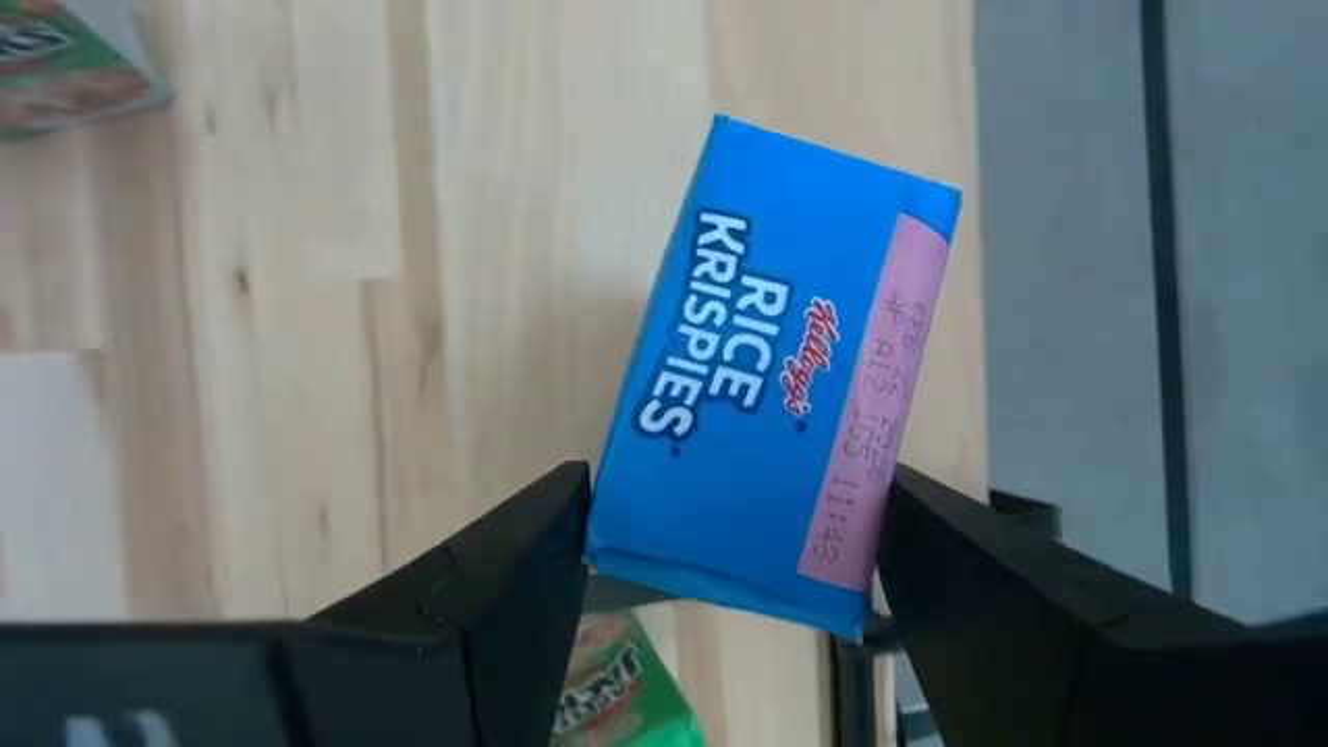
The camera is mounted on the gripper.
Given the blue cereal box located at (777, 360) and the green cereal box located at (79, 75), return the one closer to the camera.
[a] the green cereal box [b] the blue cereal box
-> b
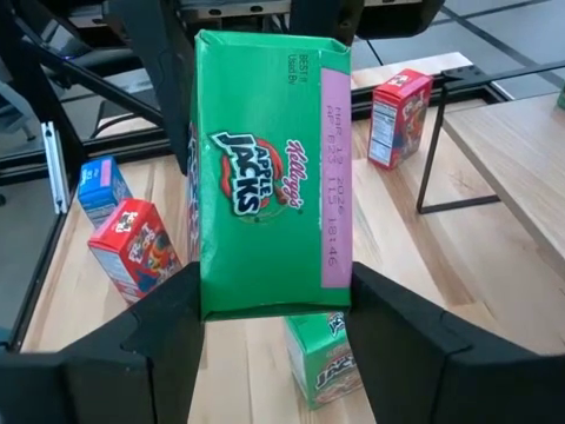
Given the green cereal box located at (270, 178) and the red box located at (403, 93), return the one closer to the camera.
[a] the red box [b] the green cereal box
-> b
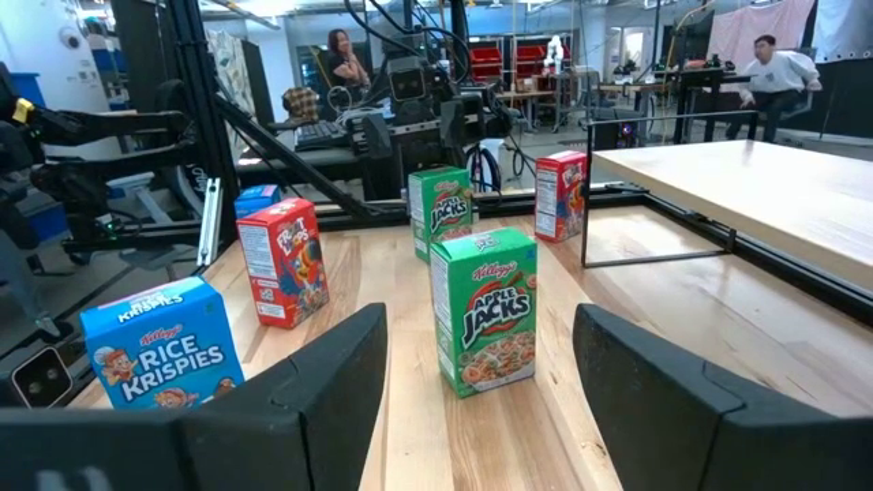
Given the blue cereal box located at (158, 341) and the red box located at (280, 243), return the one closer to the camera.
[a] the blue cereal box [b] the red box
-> a
